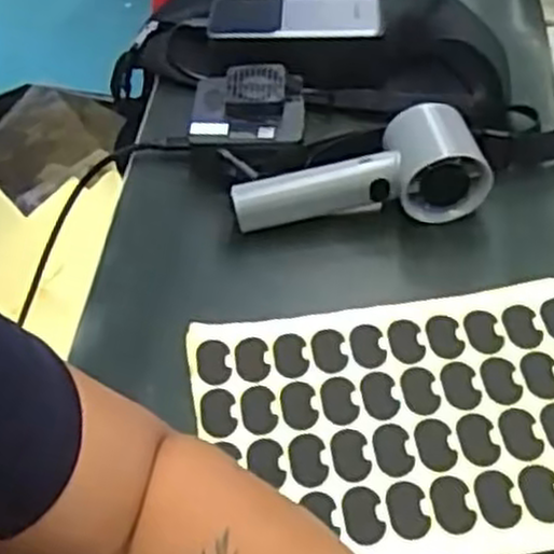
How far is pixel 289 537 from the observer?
30.8 centimetres

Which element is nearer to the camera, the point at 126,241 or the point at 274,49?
the point at 126,241

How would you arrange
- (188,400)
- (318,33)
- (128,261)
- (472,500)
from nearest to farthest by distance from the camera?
(472,500) < (188,400) < (128,261) < (318,33)

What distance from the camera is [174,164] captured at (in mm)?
593

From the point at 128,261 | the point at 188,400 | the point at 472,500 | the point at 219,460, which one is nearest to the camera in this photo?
the point at 219,460

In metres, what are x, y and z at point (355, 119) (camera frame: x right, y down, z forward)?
(0.057, -0.115, 0.611)

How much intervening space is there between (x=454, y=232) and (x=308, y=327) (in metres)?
0.125

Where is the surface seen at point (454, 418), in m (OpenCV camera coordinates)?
(0.093, 0.074, 0.455)

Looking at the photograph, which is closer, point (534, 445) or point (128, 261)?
point (534, 445)

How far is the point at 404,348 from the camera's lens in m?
0.485

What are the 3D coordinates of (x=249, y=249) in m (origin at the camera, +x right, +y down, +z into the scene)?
(-0.018, -0.018, 0.546)

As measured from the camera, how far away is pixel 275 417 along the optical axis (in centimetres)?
46.1

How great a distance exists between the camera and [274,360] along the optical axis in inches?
19.12

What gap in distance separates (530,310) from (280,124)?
206 millimetres

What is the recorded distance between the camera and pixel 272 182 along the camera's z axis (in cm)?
53.2

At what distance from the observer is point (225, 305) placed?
51.0cm

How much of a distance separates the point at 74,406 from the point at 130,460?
0.038m

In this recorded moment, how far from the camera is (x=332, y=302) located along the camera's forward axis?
50.7 centimetres

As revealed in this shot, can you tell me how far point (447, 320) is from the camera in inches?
19.54

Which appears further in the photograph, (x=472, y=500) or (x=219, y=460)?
(x=472, y=500)

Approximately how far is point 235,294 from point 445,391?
13.6cm

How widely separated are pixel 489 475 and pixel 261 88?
11.62 inches

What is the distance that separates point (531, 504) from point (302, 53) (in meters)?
0.347
